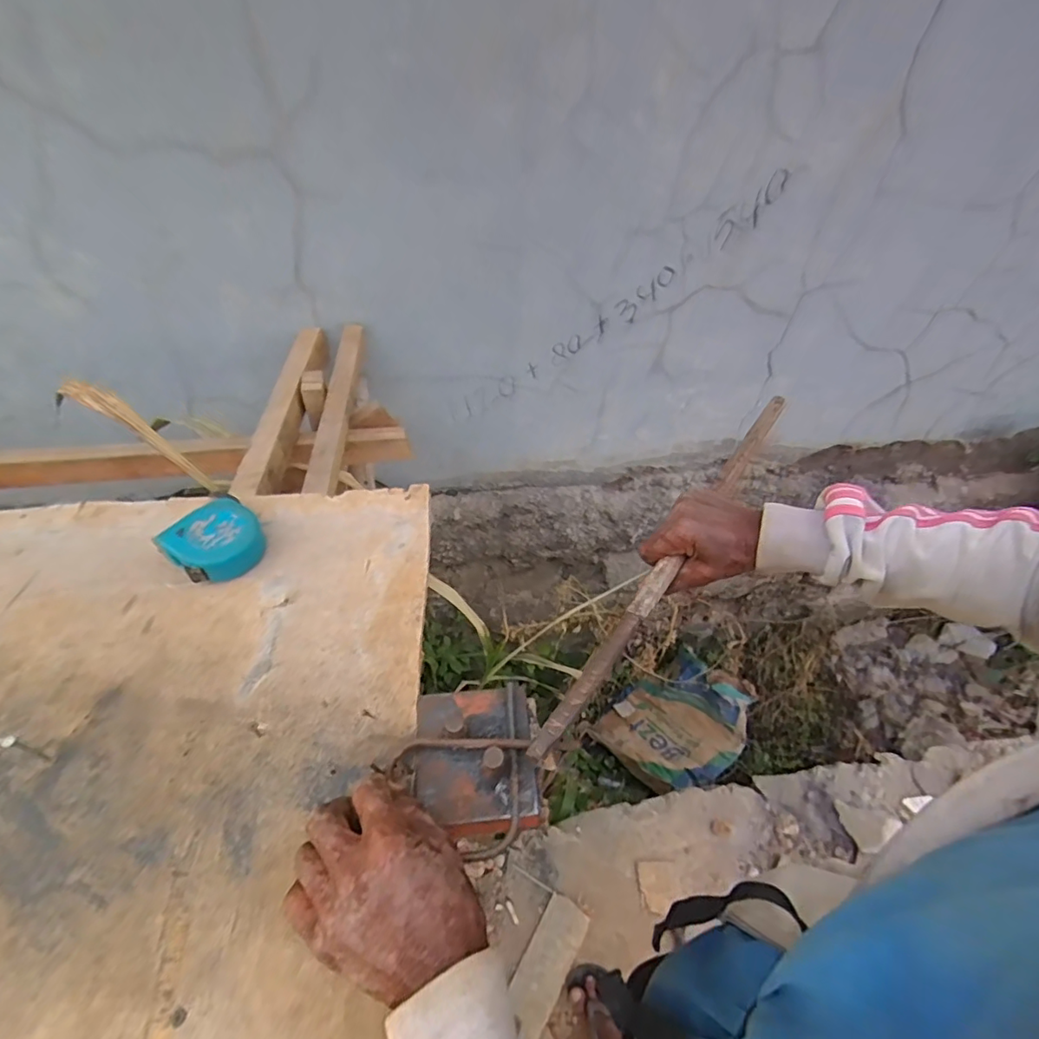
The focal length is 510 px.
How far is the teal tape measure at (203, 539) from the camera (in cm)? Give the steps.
Edge pixels: (175, 566), (254, 513)
Physical span ~ 9.3 cm
Apparent span = sqrt((254 - 175)**2 + (566 - 513)**2) = 95 px
Depth = focal length * physical span / apparent span = 510 * 9.3 / 95 = 49.9 cm
